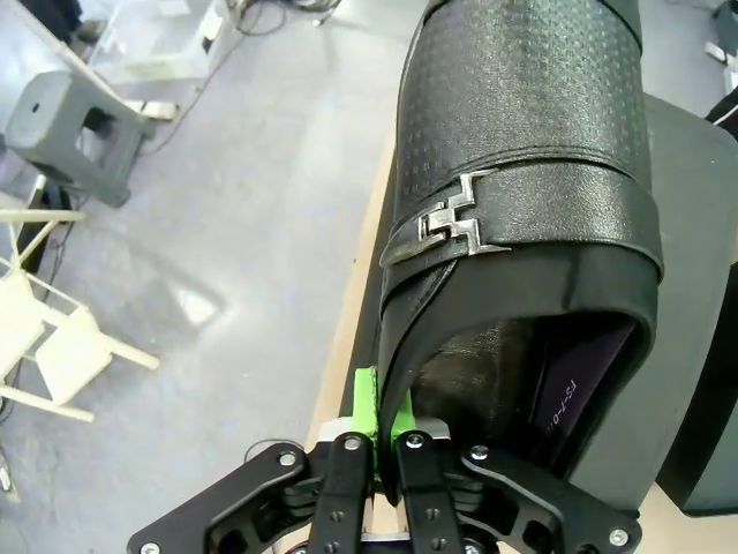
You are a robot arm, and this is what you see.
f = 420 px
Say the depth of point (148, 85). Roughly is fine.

About 141 cm from the camera.

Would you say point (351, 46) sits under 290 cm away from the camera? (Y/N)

Y

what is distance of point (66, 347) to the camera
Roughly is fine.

Depth: 106 cm.

